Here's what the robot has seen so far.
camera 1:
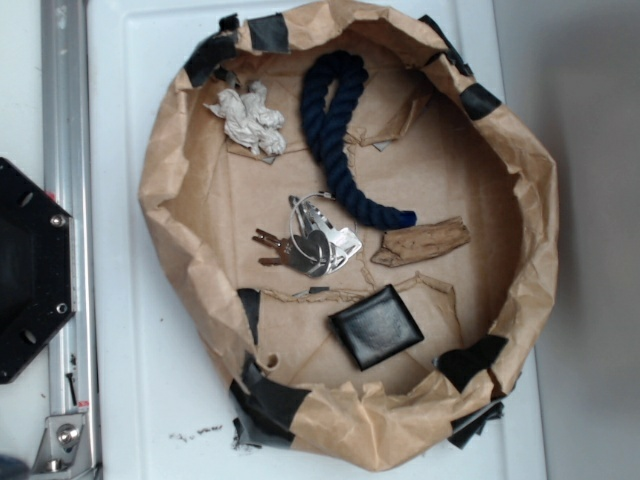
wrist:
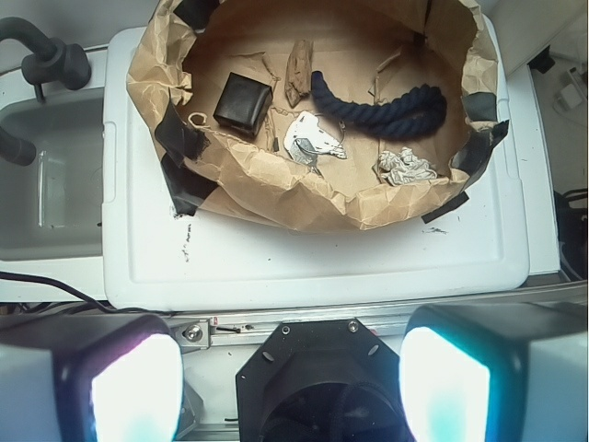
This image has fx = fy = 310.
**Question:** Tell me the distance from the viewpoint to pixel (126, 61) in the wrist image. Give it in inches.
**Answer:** 11.8 inches

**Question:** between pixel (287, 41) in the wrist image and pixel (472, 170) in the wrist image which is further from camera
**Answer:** Pixel (287, 41) in the wrist image

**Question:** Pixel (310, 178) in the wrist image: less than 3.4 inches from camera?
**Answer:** No

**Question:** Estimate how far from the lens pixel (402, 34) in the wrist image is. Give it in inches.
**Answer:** 10.1 inches

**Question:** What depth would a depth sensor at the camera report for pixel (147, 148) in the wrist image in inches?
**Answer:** 11.4 inches

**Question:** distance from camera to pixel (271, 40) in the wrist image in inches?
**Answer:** 11.0 inches

